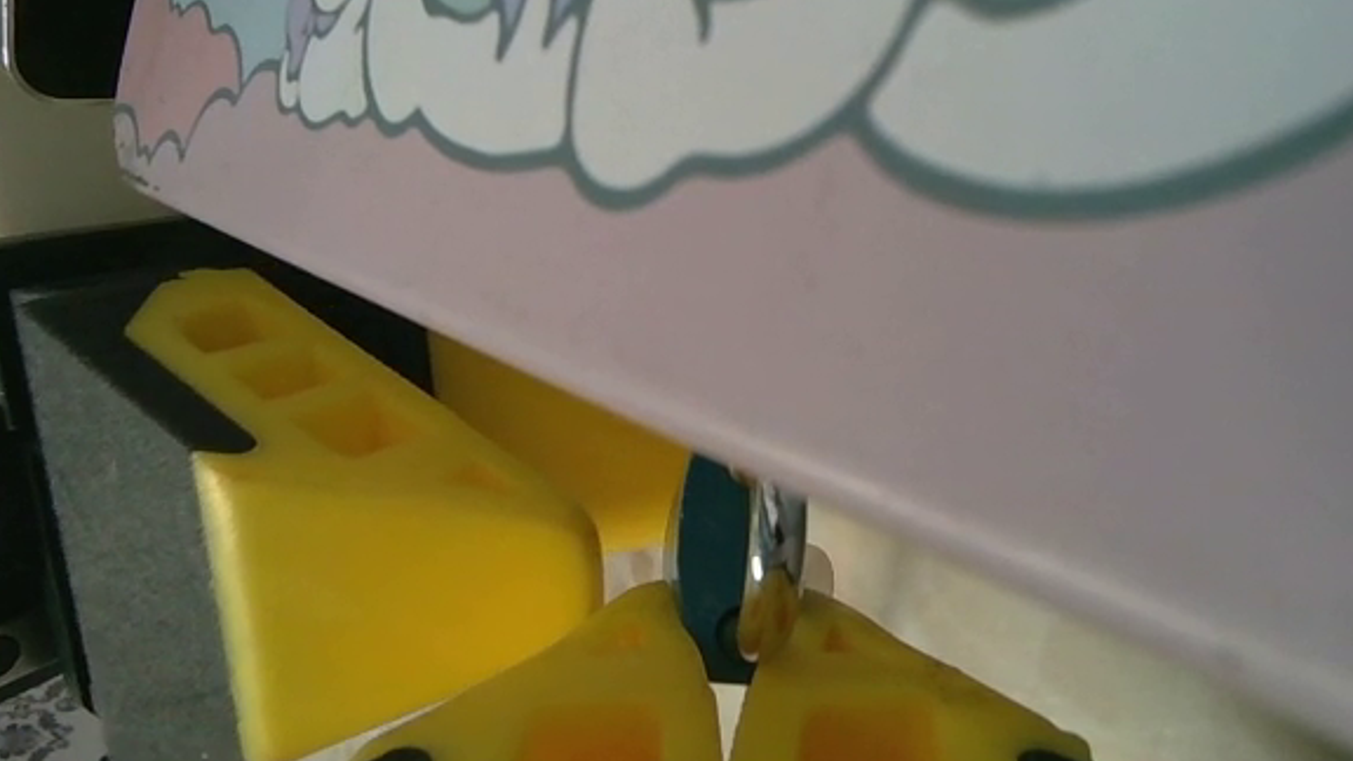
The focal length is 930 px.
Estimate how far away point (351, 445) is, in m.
0.098
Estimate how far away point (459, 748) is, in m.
0.064
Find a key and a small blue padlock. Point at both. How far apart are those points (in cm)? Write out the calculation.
Key: at (778, 578), depth ~ 8.4 cm
Small blue padlock: at (712, 541), depth ~ 8.6 cm
Offset in the image plane ~ 0.7 cm
Depth offset = 8.6 - 8.4 = 0.2 cm
Total distance = sqrt(offset in the image plane**2 + depth offset**2) = sqrt(0.7**2 + 0.2**2) = 0.7 cm
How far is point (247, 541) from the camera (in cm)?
8.4
